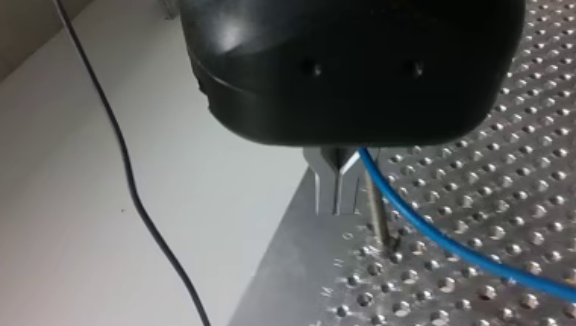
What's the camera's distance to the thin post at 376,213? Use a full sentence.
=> From where the picture was taken, the thin post at 376,213 is about 25.4 centimetres away.
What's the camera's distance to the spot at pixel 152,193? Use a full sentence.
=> From where the picture was taken, the spot at pixel 152,193 is about 138.0 centimetres away.
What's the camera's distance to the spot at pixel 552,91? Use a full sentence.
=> From where the picture was taken, the spot at pixel 552,91 is about 33.0 centimetres away.
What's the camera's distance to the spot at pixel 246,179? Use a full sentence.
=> From where the picture was taken, the spot at pixel 246,179 is about 132.3 centimetres away.
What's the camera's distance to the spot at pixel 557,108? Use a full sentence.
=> From where the picture was taken, the spot at pixel 557,108 is about 31.7 centimetres away.
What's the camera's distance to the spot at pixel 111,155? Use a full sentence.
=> From where the picture was taken, the spot at pixel 111,155 is about 155.8 centimetres away.
